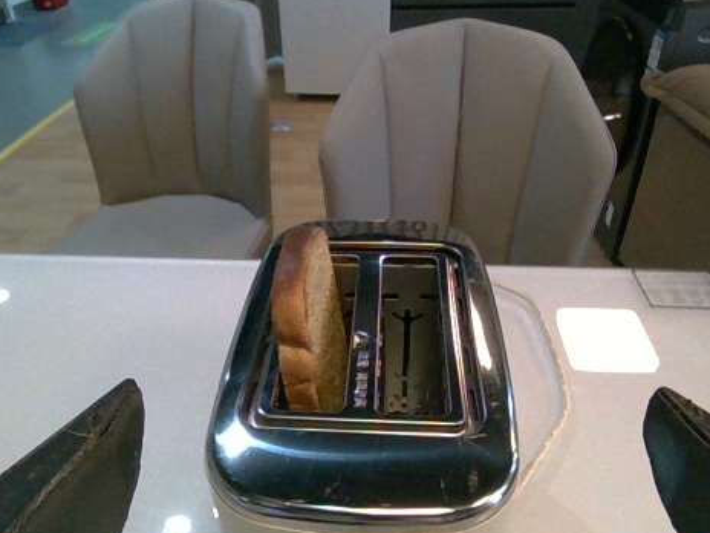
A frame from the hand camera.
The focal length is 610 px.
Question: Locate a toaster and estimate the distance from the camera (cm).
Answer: x=366, y=432, 29 centimeters

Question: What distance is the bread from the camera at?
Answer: Approximately 33 centimeters.

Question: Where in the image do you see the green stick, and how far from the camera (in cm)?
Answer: I don't see a green stick.

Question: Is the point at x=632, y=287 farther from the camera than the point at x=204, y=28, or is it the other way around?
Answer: The point at x=204, y=28 is farther.

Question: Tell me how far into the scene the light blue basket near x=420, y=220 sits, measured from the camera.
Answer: I can't tell, because I don't see any light blue basket.

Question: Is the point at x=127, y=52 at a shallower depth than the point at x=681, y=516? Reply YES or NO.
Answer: NO

